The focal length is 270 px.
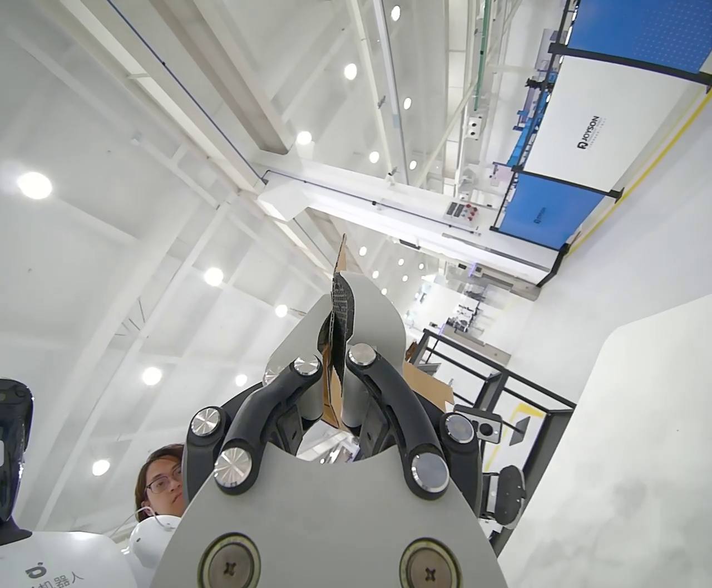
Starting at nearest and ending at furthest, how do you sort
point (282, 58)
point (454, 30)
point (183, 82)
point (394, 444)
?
point (394, 444), point (183, 82), point (282, 58), point (454, 30)

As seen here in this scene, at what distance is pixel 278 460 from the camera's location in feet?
0.199

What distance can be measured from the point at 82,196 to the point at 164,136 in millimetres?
904

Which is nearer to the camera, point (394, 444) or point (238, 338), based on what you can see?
point (394, 444)

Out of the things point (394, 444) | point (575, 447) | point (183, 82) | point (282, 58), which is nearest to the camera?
point (394, 444)

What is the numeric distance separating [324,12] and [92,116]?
2.834 m

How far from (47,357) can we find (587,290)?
5145 mm

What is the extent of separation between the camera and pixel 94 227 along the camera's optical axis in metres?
2.378

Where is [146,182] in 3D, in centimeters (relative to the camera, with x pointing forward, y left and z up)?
(258.1, 187.6, 97.2)

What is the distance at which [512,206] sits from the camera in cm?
344.4

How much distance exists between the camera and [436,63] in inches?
171.08

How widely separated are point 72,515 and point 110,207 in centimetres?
366.4

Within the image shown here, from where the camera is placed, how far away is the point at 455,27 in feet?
12.508

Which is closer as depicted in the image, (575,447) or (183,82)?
(575,447)

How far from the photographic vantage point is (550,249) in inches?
137.67

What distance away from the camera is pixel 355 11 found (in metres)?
3.067

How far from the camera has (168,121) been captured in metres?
2.491

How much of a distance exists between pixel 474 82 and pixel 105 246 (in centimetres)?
575.5

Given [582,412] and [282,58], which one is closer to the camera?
[582,412]

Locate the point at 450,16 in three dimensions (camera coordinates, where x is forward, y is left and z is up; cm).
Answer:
(373.6, -166.9, 399.5)

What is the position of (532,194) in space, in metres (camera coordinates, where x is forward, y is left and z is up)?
(3.136, -2.333, 1.076)

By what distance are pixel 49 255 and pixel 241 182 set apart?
183.6cm

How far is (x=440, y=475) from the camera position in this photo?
0.181ft
